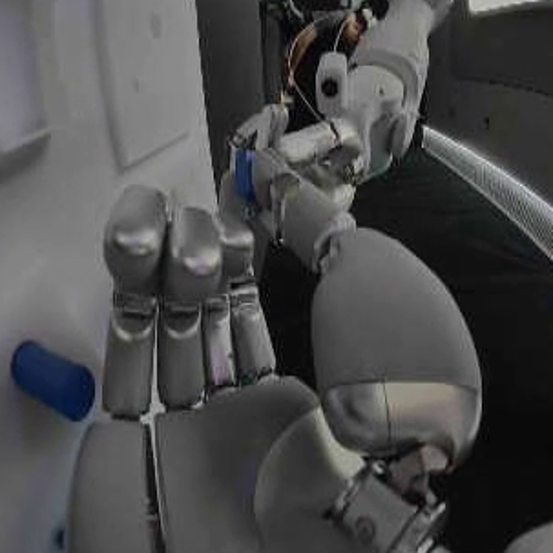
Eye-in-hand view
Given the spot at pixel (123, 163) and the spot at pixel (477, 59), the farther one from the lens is the spot at pixel (477, 59).
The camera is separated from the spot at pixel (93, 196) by 5in.
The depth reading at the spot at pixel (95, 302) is 5in.
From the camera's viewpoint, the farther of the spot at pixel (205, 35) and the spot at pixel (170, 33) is the spot at pixel (205, 35).
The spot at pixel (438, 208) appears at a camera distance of 64in.
